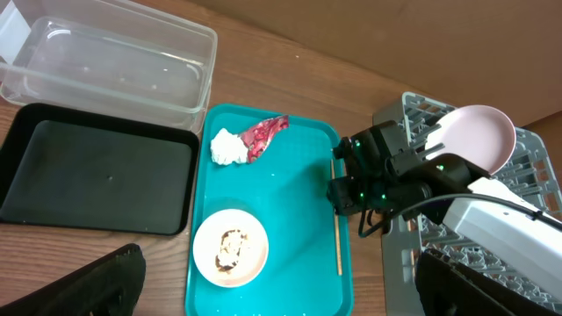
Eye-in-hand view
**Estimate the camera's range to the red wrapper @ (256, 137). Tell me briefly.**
The camera is 57.1 centimetres from the red wrapper @ (256, 137).

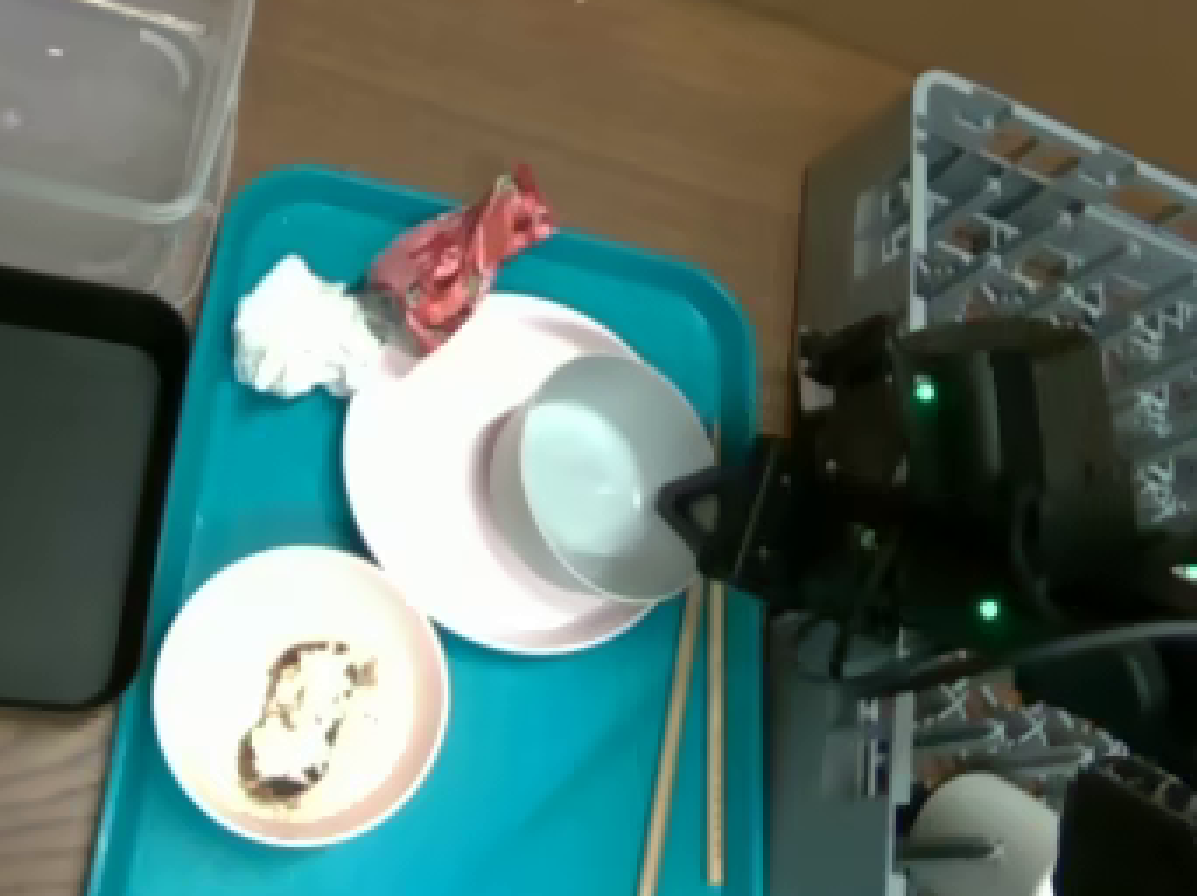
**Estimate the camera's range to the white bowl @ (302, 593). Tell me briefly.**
The camera is 49.2 centimetres from the white bowl @ (302, 593).

